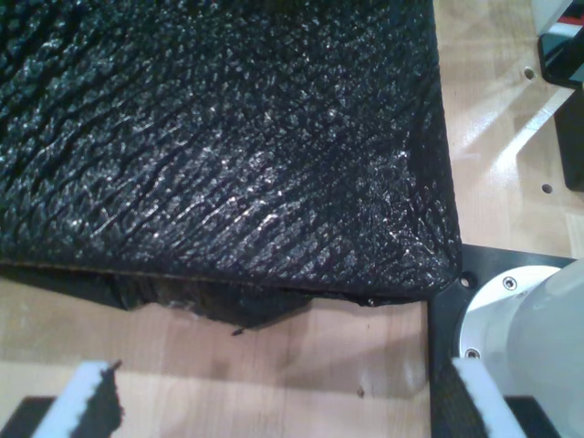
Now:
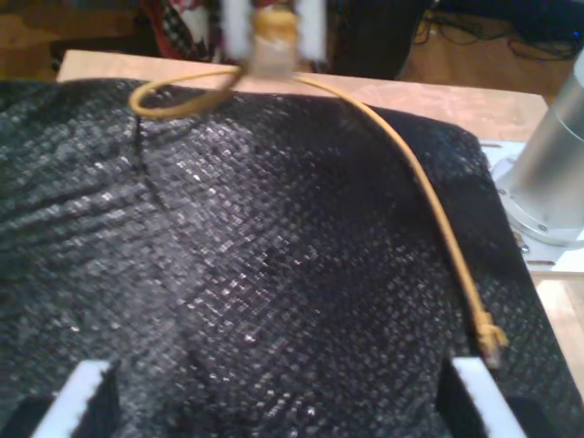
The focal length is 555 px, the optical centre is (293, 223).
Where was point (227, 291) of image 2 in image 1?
out of view
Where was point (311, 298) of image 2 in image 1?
out of view
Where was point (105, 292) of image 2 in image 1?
out of view
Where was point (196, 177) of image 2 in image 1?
out of view
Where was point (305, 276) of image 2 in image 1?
out of view
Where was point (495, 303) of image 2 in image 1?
out of view
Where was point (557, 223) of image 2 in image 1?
out of view
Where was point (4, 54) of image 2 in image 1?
out of view
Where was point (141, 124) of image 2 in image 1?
out of view
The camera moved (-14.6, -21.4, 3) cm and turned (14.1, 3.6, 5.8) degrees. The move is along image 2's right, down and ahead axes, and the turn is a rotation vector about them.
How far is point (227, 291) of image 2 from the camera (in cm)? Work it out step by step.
Same point in image 1: out of view, so can't triangulate
Depth by eye ≈ 38.4 cm
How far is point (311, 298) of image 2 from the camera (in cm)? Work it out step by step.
Same point in image 1: out of view, so can't triangulate
Depth by eye ≈ 39.0 cm
